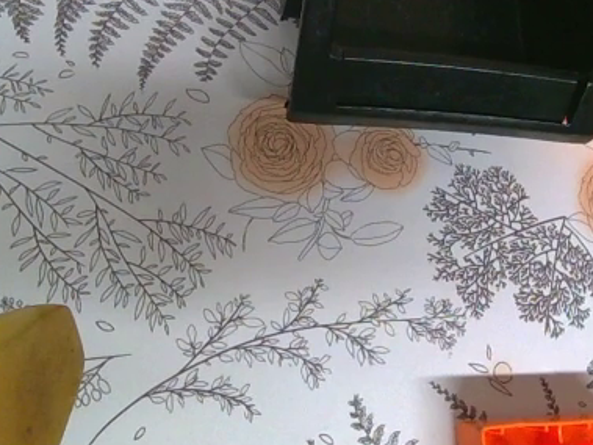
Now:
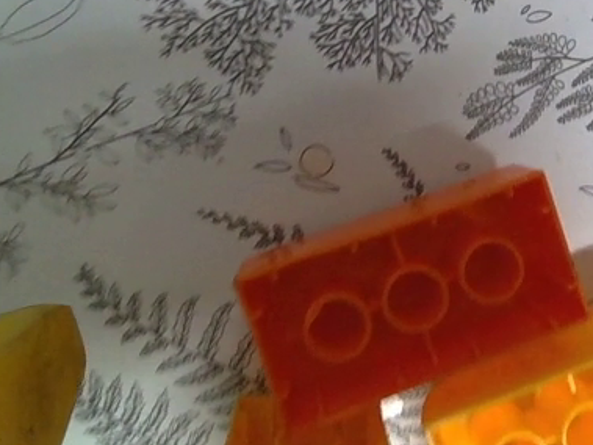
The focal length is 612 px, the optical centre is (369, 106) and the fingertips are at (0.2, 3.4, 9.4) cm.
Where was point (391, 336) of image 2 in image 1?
out of view
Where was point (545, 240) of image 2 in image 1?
out of view
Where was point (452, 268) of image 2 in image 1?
out of view
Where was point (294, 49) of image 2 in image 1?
[504, 300]
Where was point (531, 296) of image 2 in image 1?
out of view
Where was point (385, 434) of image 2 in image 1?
out of view
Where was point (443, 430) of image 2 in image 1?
out of view
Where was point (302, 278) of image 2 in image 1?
[513, 439]
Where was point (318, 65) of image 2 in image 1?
[514, 314]
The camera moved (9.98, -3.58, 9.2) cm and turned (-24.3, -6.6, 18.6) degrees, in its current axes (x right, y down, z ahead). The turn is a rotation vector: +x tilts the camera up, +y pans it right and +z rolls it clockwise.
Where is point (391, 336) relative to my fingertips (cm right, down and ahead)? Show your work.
Match in image 1: out of view, so can't triangulate
Depth by eye ≈ 11.9 cm
Right of the camera = (x - centre x) × depth / focal length = (391 - 369) × 11.9 / 612 = 0.4 cm
Down from the camera = (y - centre y) × depth / focal length = (336 - 106) × 11.9 / 612 = 4.5 cm
From the fingertips = (right, down, depth) - fingertips = (0.4, 4.5, 11.9) - (0.2, 3.4, 9.4) = (0.2, 1.1, 2.5) cm
Between the fingers? no
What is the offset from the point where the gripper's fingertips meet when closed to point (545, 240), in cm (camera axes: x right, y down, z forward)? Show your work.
Match in image 1: out of view, so can't triangulate
Depth by eye ≈ 12.0 cm
Right of the camera = (x - centre x) × depth / focal length = (545 - 369) × 12.0 / 612 = 3.5 cm
Down from the camera = (y - centre y) × depth / focal length = (240 - 106) × 12.0 / 612 = 2.6 cm
From the fingertips = (right, down, depth) - fingertips = (3.5, 2.6, 12.0) - (0.2, 3.4, 9.4) = (3.3, -0.8, 2.6) cm
Between the fingers? no
